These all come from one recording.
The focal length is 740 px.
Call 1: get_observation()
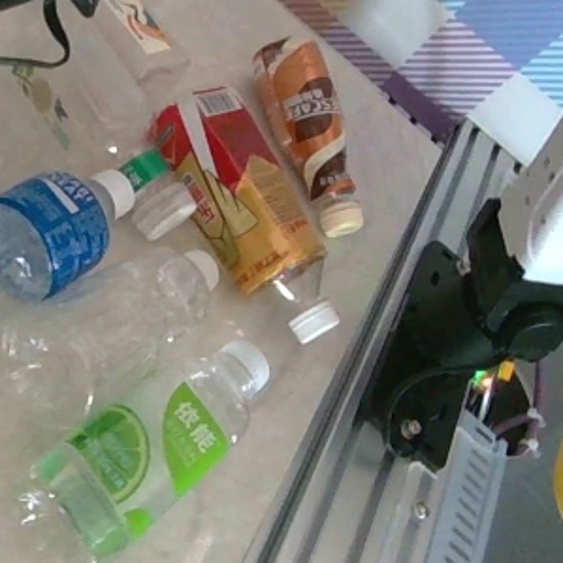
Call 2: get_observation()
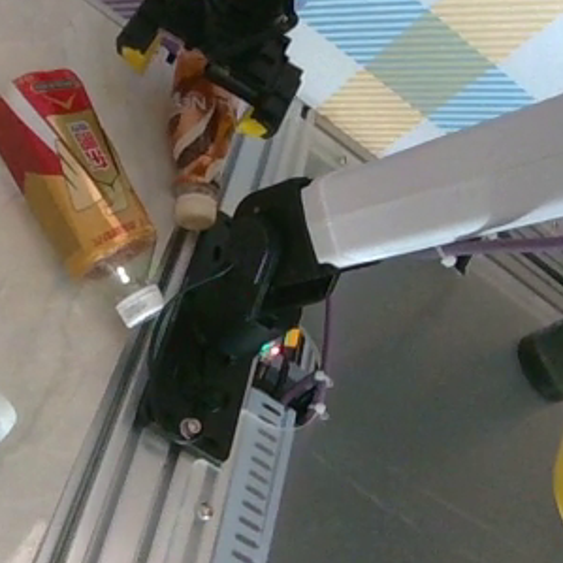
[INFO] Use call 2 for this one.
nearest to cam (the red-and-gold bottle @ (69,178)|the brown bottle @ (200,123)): The red-and-gold bottle
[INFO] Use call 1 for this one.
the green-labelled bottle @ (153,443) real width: 2 inches
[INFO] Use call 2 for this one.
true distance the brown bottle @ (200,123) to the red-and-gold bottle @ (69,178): 5 inches
